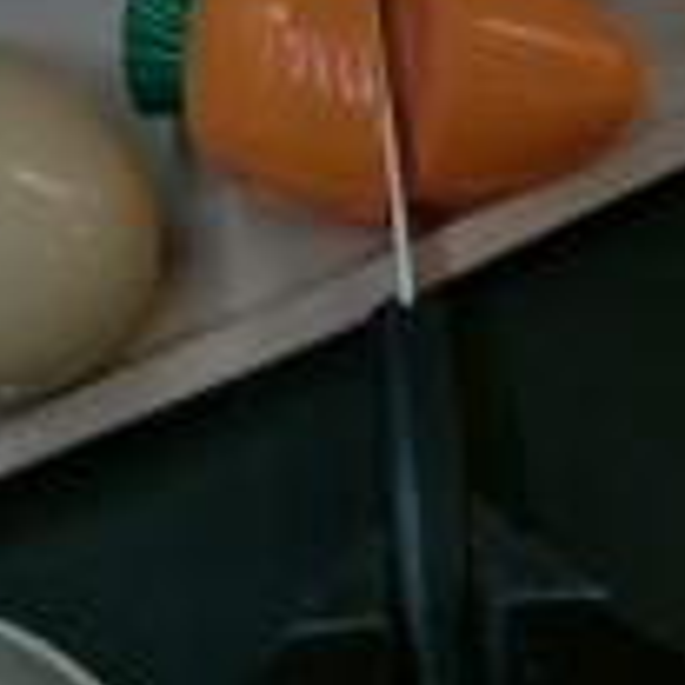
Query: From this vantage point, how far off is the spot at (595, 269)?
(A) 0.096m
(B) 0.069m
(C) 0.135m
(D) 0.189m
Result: D
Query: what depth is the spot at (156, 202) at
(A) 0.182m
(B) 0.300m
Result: A
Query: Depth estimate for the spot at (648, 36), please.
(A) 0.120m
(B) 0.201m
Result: B
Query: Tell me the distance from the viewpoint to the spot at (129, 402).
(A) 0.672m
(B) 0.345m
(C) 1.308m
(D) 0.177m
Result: D
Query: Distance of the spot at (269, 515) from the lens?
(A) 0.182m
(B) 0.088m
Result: A
